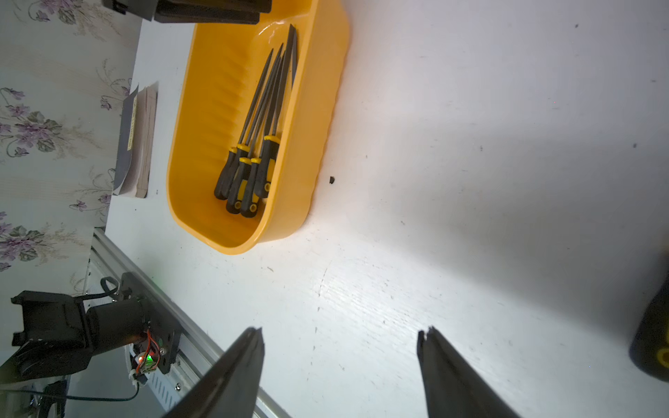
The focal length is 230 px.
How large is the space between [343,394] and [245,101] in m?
0.309

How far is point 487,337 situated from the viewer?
154mm

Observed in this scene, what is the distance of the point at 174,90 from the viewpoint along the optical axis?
38.7 centimetres

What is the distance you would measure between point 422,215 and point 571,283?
0.293ft

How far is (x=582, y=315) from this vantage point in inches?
5.21

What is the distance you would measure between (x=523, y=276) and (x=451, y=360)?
0.109 meters

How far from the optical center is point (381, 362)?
187mm

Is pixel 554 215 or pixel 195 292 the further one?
pixel 195 292

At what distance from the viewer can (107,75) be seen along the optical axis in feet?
1.614

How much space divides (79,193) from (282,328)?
0.571m

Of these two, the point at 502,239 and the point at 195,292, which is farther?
the point at 195,292

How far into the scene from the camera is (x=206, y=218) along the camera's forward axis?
251 mm

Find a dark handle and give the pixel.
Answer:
[652, 347]

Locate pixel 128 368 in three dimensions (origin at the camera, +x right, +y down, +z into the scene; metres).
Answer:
(-0.347, 0.253, 0.395)

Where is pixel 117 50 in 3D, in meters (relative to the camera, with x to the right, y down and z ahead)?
(-0.458, -0.309, 0.495)

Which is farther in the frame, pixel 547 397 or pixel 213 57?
pixel 213 57

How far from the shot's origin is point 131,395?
38.9 cm

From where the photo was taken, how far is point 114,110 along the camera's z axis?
1.676 ft
